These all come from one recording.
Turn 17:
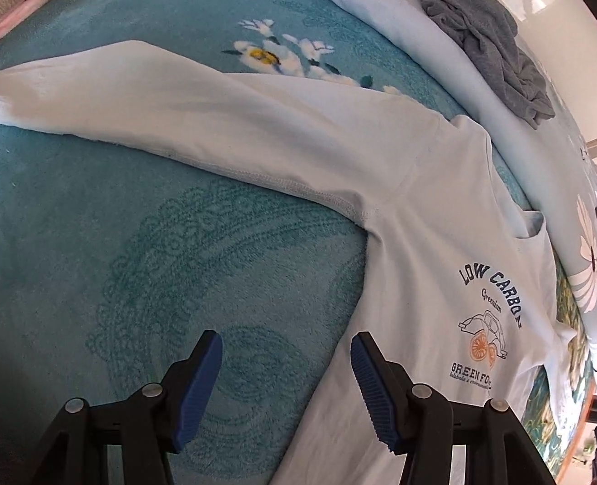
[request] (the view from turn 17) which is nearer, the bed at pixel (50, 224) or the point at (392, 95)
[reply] The bed at pixel (50, 224) is closer to the camera.
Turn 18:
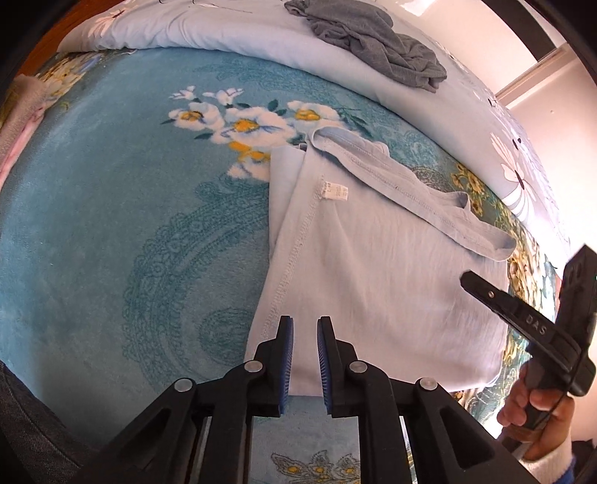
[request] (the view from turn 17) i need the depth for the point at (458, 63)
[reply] Roughly 25.1 cm from the viewpoint.
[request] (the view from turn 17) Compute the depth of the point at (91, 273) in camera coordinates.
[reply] Roughly 11.1 cm.
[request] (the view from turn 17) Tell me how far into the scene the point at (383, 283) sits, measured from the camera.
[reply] I'd say 18.5 cm.
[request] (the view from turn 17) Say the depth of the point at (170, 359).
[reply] Somewhere near 12.3 cm.
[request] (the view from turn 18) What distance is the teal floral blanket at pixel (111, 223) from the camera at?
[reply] Roughly 13.4 cm.
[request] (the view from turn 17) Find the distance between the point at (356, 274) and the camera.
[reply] Maybe 18.7 cm.
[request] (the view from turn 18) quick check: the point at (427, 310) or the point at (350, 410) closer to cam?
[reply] The point at (350, 410), by the look of it.
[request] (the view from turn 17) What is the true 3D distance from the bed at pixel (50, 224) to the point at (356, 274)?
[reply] It's about 19.0 cm.
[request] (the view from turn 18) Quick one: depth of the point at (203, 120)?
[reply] It's 18.7 cm away.
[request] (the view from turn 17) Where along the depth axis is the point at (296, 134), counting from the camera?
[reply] About 18.1 cm.
